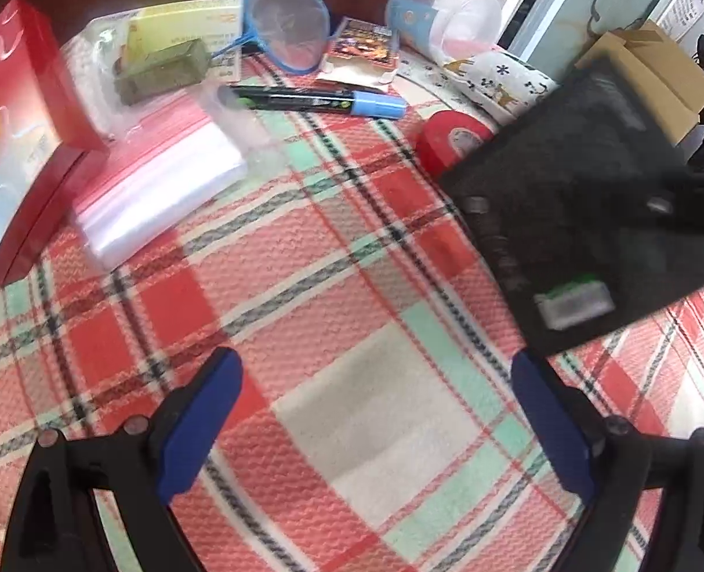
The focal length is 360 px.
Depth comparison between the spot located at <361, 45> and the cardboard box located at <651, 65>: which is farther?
the cardboard box
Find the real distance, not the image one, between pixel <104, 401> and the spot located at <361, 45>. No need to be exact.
approx. 29 cm
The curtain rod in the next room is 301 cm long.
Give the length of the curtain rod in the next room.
301 cm
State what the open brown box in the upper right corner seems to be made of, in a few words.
Cardboard
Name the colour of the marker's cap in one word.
Blue
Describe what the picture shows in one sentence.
A two-fingered gripper is over a plaid cloth scattered with small items, including a marker, a roll of red tape and a clear plastic packet, with a blurry dark flat object at the right.
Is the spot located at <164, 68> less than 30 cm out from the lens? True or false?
true
